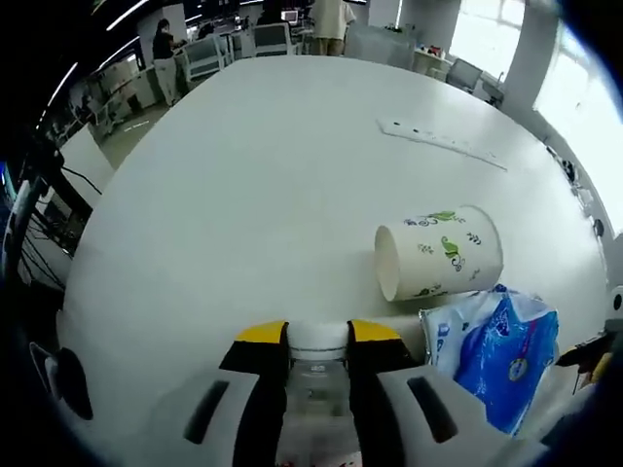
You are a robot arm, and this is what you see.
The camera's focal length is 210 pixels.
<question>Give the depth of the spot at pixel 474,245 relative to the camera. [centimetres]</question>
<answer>about 10.3 centimetres</answer>
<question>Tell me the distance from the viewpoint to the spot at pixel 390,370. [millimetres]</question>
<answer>about 62 millimetres</answer>
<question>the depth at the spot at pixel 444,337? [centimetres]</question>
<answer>about 9.3 centimetres</answer>
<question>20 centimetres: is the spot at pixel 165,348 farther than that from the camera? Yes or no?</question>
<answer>no</answer>
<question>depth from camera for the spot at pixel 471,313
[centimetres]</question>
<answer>about 10.9 centimetres</answer>
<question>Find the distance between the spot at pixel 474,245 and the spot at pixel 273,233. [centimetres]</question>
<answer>about 15.5 centimetres</answer>
